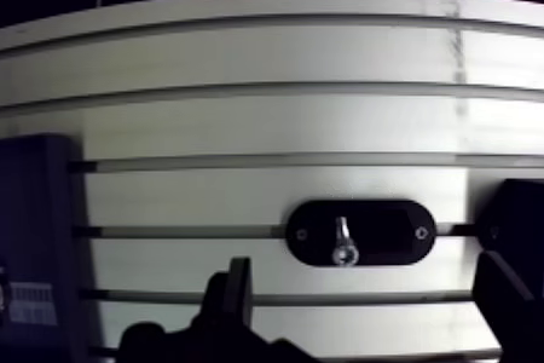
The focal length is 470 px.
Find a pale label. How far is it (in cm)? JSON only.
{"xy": [34, 305], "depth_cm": 33.9}
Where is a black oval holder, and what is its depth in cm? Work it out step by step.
Location: (391, 231)
Edges: (283, 232), (437, 232)
Size in pixels = 437 - 283 = 154 px
True size ~ 10.6 cm
Distance from the camera = focal length * true size / size in pixels = 470 * 10.6 / 154 = 32.4 cm
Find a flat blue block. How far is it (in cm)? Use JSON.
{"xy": [15, 261], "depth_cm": 33.6}
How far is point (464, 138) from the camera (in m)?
0.308
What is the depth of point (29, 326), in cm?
34.2
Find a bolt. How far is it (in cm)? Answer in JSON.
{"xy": [343, 240], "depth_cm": 27.6}
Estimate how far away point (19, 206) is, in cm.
33.0
